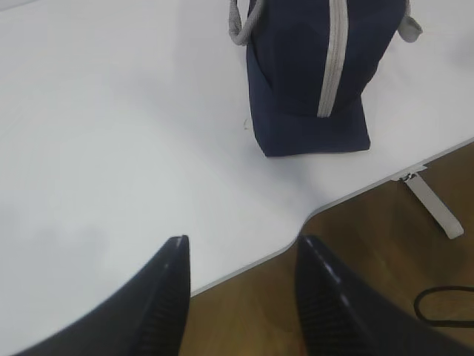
wrist-cam vertical offset from the gripper's centerline to the zipper: 76 millimetres up.
end effector lateral offset to the navy fabric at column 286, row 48: 44 millimetres to the right.
left or right from the fingertips to the zipper: Right.
